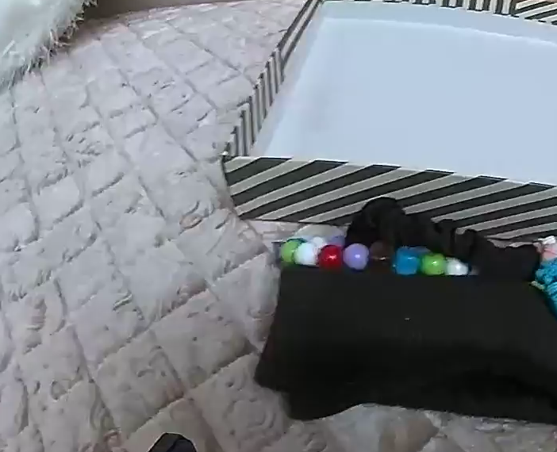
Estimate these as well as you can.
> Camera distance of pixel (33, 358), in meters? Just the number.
0.190
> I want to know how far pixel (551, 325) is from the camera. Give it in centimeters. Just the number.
13.6
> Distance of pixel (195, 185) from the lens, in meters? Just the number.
0.251
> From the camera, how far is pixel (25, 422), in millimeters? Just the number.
168
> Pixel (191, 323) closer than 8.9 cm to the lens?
No
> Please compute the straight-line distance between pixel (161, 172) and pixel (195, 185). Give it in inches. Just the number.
1.1
